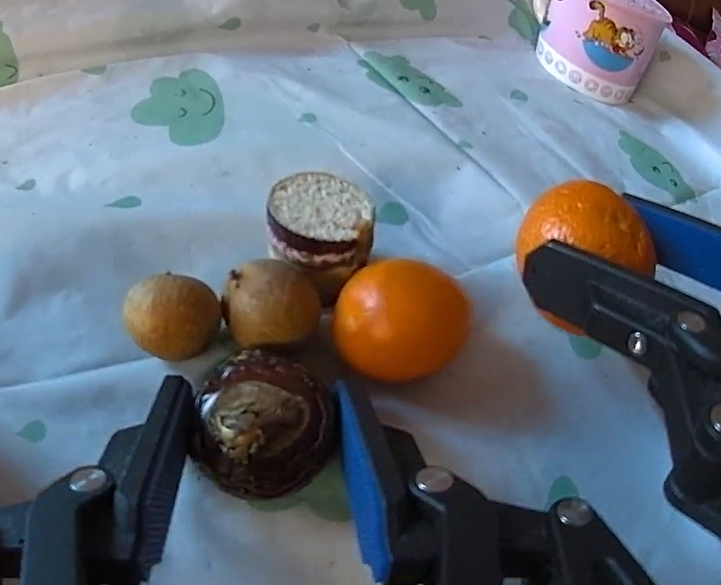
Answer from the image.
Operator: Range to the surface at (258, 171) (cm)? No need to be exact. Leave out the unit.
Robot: 18
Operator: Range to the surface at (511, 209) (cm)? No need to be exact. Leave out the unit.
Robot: 19
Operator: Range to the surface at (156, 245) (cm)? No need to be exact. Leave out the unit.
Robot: 15
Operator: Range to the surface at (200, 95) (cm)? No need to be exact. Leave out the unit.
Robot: 21
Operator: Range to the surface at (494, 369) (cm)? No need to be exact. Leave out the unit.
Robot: 15
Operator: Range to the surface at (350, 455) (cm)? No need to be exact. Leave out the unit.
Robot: 10
